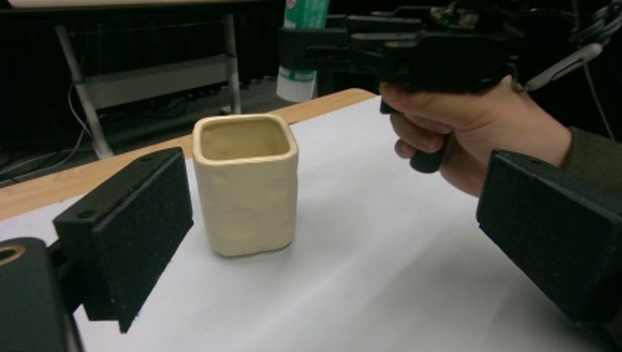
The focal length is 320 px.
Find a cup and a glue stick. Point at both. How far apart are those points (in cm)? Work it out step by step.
Cup: pixel (245, 145), depth: about 31.5 cm
Glue stick: pixel (297, 91), depth: about 23.5 cm
Gap in the image plane: about 6.3 cm
Depth gap = 31.5 - 23.5 = 8.0 cm
Total distance = sqrt(gap in the image plane^2 + depth gap^2) = sqrt(6.3^2 + 8.0^2) = 10.2 cm
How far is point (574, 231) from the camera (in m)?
0.066
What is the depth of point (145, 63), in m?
1.925
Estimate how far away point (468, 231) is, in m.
0.338
